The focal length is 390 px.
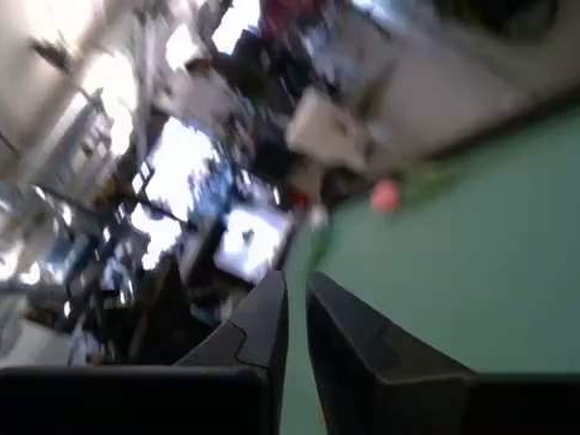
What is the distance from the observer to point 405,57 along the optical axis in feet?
11.74

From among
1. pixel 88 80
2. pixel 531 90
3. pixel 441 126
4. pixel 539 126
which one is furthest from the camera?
pixel 88 80

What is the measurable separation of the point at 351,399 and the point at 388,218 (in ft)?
1.58

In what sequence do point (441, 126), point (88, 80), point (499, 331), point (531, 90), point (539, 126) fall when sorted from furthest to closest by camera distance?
point (88, 80), point (441, 126), point (531, 90), point (539, 126), point (499, 331)

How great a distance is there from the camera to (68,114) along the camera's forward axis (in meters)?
4.22

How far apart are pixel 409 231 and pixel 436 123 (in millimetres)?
2227

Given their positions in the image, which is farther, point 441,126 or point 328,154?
point 328,154

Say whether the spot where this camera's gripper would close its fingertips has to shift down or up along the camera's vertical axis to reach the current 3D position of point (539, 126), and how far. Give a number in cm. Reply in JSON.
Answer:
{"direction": "up", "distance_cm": 10.3}

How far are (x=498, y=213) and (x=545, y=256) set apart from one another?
0.07 meters

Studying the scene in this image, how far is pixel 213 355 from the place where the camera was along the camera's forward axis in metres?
0.06

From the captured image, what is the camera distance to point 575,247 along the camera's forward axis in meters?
0.29

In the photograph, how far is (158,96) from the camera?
495.5cm

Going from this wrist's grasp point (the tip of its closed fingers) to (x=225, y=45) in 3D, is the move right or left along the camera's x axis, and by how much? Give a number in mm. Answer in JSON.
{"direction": "left", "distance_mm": 768}

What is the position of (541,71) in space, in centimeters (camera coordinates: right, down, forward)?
(111.9, -65.0, 183.3)

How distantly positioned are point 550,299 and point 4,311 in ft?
19.27

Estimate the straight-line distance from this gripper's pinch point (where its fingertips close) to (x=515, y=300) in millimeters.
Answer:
266

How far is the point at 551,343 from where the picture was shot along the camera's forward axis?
0.27m

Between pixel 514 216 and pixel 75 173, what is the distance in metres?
5.07

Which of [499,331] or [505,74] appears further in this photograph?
[505,74]

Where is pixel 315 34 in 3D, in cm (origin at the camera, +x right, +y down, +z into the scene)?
(28.4, -206.9, 447.3)

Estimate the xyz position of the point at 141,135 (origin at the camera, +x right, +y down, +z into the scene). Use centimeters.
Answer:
(-195.1, -107.2, 503.2)

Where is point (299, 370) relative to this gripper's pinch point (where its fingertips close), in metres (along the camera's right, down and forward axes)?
(0.009, 0.194, 0.438)

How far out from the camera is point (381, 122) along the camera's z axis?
10.992ft

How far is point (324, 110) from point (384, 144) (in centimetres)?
53.2

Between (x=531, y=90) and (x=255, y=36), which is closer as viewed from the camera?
(x=531, y=90)

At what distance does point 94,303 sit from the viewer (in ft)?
1.75

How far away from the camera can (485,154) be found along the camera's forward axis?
1.404 ft
